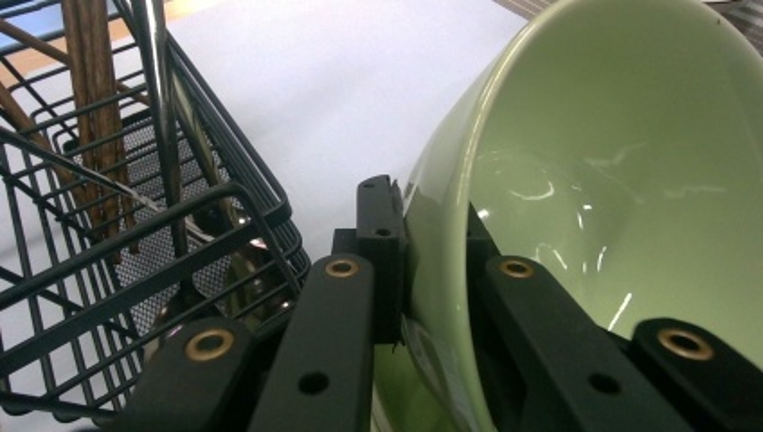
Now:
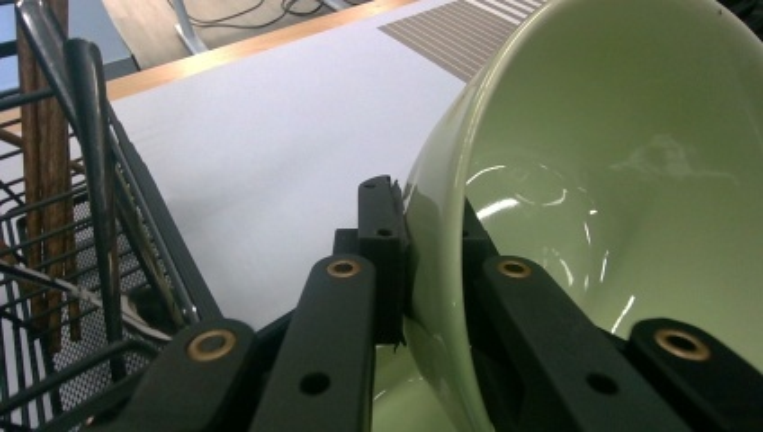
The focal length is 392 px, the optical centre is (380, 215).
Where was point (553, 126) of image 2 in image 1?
[640, 8]
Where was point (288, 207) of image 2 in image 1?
[325, 134]
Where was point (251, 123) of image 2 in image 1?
[279, 51]
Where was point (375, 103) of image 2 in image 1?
[407, 29]
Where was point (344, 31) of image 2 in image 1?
out of view
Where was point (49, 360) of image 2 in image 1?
[111, 272]
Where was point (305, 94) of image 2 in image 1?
[333, 20]
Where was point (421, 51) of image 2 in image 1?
out of view
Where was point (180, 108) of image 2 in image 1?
[206, 37]
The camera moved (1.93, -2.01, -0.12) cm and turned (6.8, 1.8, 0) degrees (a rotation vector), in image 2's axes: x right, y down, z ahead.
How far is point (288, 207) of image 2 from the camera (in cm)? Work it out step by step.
Same point in image 1: (325, 134)
Lens distortion: small
Corrected for the turn = (325, 134) rotated by (-6.8, -1.8, 0) degrees = (313, 181)
Shift in y = 181 - 207 = -26 px
Pixels from centre = 181 - 215 = -34 px
Depth = (focal length * move down - pixels from centre * move ahead) / shift = (392 * (-2.01) - (-34) * (-0.12)) / (-26) = (-787.92 - 4.08) / (-26) = -792 / (-26) = 30.5 cm
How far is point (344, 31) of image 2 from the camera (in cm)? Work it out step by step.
Same point in image 1: out of view, so can't triangulate
Depth ≈ 48.4 cm
